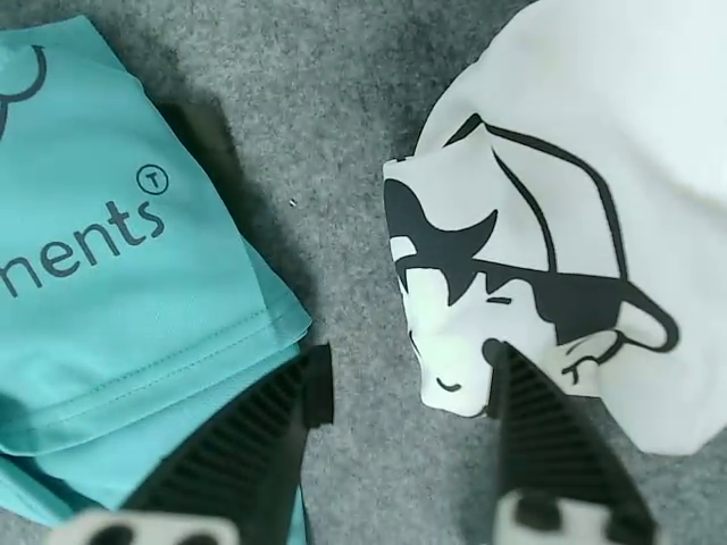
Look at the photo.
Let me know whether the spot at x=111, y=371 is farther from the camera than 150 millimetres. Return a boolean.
True

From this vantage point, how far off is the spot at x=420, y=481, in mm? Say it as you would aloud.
Two hundred fifty-five millimetres.

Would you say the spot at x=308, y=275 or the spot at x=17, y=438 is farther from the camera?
The spot at x=308, y=275.

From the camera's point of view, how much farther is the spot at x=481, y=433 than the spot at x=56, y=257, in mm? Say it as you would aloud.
Sixty-eight millimetres.

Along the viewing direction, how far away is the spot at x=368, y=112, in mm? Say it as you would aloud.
Two hundred twenty-two millimetres.

